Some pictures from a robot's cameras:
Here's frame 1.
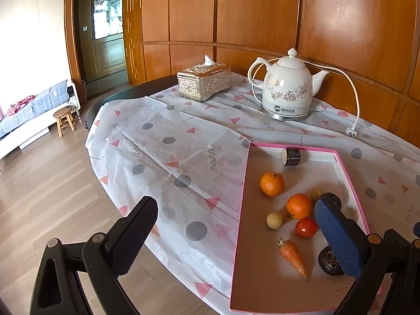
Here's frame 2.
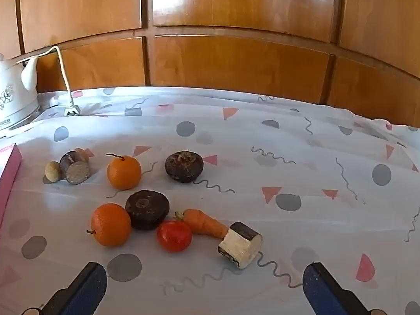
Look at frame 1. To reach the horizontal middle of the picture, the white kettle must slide left.
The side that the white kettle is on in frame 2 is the left.
